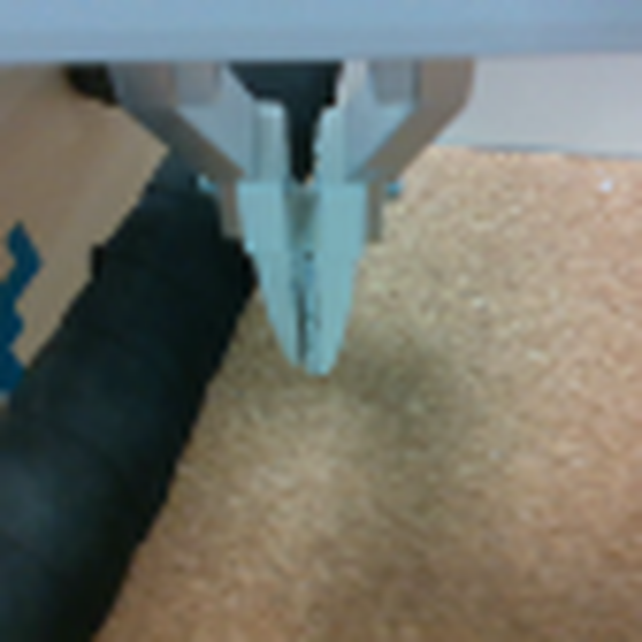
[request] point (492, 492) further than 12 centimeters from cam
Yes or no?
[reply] yes
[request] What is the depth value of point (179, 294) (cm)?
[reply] 31.8 centimeters
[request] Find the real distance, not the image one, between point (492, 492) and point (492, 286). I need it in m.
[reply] 0.101 meters
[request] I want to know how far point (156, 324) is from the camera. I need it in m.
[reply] 0.306 meters
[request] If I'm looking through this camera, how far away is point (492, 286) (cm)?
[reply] 35.4 centimeters
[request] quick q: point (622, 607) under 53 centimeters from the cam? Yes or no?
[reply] yes
